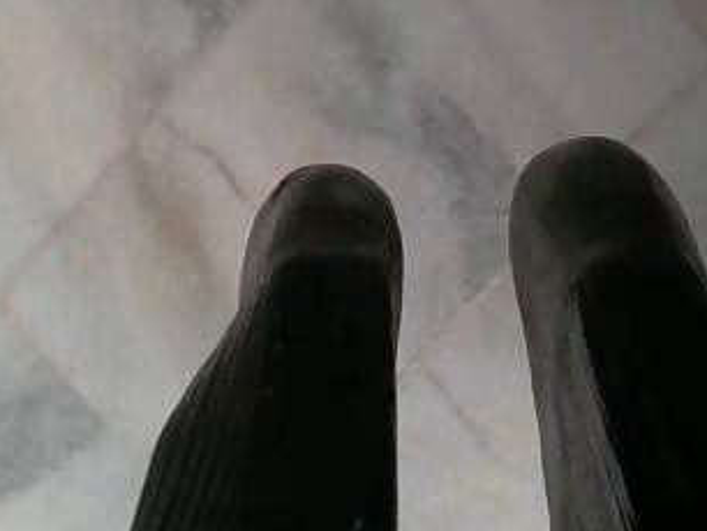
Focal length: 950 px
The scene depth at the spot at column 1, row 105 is 28.9 inches.
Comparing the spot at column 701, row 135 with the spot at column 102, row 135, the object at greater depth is the spot at column 102, row 135.
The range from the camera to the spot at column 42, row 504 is 28.6 inches.
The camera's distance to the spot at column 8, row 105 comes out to 28.8 inches.
